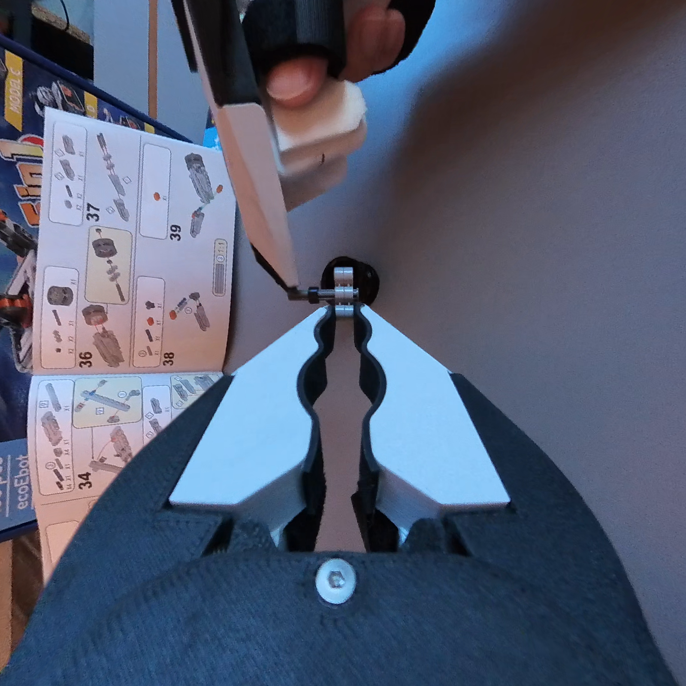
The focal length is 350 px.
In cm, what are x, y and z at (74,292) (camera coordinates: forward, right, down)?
(24.0, -18.3, -3.5)

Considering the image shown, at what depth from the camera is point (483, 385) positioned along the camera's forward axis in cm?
17.6

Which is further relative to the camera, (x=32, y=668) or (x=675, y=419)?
(x=675, y=419)

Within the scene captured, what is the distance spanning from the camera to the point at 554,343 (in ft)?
0.516

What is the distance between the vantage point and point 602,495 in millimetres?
146

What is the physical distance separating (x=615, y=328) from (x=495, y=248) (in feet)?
0.207

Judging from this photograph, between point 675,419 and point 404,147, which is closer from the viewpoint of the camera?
point 675,419

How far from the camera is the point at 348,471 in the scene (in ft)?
0.737

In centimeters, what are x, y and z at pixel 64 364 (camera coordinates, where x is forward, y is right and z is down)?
(24.3, -19.2, 1.4)

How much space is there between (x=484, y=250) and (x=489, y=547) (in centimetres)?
15.2

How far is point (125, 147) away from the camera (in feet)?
0.835

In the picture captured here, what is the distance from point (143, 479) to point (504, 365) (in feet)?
0.515

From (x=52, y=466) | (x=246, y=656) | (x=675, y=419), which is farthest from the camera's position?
(x=52, y=466)

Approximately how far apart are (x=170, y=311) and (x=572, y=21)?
289mm

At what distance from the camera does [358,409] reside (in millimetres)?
221

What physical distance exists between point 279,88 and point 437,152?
10.2cm

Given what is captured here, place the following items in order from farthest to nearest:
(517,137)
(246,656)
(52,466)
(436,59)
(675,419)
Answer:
(52,466), (436,59), (517,137), (675,419), (246,656)

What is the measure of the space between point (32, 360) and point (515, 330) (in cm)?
29.9

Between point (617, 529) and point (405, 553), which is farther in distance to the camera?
point (617, 529)

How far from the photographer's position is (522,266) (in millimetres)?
165

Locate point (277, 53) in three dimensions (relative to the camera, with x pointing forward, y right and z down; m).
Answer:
(0.119, -0.022, -0.101)

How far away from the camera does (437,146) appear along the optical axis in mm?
191

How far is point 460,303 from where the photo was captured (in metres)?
0.183
